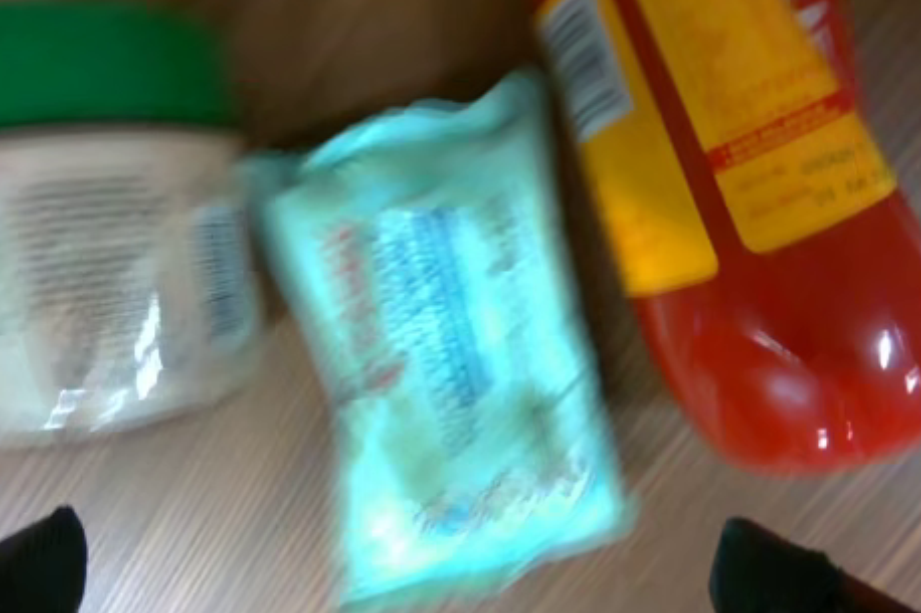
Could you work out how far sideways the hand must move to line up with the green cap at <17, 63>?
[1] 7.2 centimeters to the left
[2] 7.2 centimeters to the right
[1]
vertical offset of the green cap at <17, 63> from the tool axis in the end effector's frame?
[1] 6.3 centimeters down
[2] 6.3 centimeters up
[2]
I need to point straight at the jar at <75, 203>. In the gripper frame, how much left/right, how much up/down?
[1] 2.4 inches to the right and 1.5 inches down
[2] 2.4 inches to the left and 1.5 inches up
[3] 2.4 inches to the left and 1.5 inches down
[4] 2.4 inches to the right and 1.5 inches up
[2]
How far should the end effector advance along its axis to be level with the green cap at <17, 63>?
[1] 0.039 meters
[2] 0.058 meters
[2]
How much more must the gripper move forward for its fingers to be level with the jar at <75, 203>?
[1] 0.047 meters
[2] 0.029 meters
[1]
